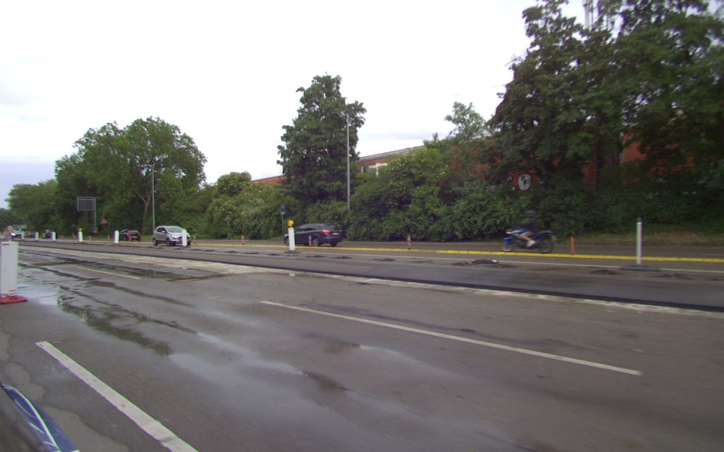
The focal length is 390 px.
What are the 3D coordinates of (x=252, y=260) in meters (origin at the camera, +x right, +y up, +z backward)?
(-4.57, -1.37, -16.13)

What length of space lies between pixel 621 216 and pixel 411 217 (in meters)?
12.0

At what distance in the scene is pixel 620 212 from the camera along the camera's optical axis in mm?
19518

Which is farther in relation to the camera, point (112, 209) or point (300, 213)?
point (112, 209)

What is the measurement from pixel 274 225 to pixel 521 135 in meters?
23.9

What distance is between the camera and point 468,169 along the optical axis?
26.2 meters

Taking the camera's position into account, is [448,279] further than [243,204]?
No

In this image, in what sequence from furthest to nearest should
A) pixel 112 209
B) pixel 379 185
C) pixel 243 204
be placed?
pixel 112 209 > pixel 243 204 > pixel 379 185

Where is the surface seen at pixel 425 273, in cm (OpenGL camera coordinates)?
(176, -127, -1084)

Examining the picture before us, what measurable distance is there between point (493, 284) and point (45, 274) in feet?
46.8

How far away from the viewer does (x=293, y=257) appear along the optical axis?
1696cm

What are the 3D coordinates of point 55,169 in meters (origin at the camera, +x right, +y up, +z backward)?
(-61.12, 10.89, -76.26)

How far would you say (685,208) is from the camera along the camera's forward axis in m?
19.1

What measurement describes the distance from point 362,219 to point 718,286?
22385mm

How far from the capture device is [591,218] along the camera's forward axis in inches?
820

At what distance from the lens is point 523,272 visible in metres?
10.2

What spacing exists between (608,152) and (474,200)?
7130mm

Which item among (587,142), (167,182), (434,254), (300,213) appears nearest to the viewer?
(434,254)

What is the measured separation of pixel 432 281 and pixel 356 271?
2.86 meters

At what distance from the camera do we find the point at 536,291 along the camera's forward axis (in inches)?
322

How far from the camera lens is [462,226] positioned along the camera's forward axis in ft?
79.9

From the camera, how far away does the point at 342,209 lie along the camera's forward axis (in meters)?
30.7

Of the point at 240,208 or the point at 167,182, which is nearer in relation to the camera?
the point at 240,208
